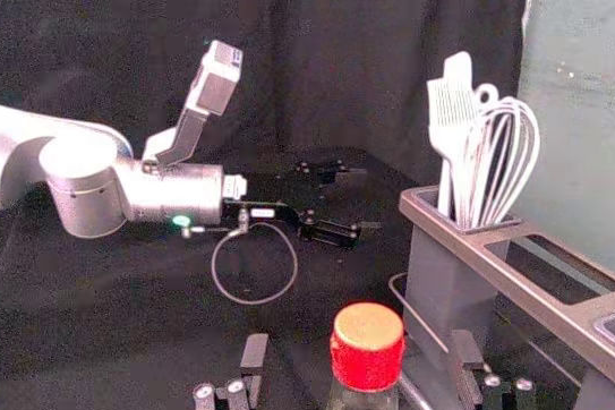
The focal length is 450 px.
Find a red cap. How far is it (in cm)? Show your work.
Pixel: (368, 340)
Opposite edges: (367, 302), (367, 391)
Apparent size = 391 − 302 = 89 px
True size ≈ 3.6 cm
Depth = focal length × true size / apparent size = 450 × 3.6 / 89 = 18.2 cm
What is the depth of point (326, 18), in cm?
82.6
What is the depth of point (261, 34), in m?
0.780
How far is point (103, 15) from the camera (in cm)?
70.0
